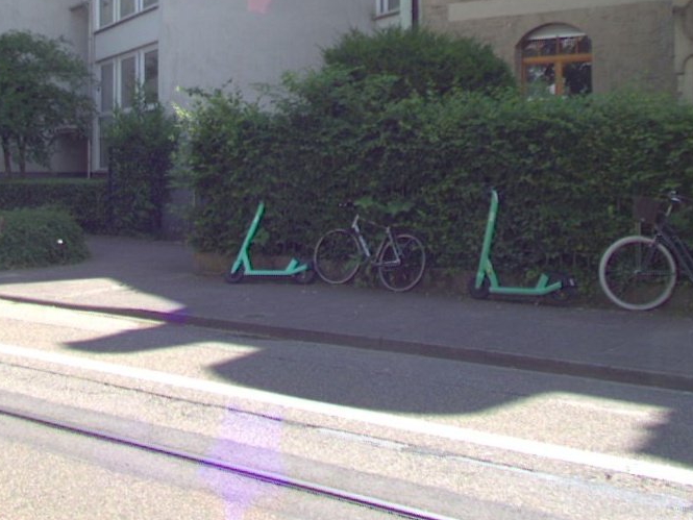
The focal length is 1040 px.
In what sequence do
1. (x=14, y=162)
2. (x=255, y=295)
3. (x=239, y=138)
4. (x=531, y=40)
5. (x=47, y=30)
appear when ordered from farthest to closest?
(x=47, y=30) > (x=14, y=162) > (x=531, y=40) > (x=239, y=138) > (x=255, y=295)

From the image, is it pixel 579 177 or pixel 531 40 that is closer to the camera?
pixel 579 177

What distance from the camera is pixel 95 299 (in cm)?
1183

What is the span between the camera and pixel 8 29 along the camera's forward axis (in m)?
27.6

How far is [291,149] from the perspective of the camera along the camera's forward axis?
12.9m

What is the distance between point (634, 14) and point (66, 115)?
13.6m

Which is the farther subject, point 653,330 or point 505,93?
point 505,93

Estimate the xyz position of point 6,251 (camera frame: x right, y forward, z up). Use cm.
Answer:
(-512, 1527, 10)

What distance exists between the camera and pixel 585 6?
1710 cm

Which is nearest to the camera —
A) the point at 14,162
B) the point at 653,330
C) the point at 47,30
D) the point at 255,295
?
the point at 653,330

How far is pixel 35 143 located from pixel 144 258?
8985 mm

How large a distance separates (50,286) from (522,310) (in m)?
6.06

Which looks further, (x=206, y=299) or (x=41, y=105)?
(x=41, y=105)

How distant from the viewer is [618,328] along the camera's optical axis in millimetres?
9786

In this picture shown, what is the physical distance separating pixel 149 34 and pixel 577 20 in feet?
33.8

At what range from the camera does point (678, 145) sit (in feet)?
34.6

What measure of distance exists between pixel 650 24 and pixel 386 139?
21.1 ft

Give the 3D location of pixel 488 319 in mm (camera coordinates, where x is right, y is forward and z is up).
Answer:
(1307, 10248, -526)

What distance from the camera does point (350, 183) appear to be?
501 inches

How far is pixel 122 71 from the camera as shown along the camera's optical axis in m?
25.6

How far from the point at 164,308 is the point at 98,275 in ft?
11.8

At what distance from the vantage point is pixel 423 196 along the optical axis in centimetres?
1218

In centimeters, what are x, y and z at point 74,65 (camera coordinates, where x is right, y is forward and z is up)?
(-696, 2569, 483)
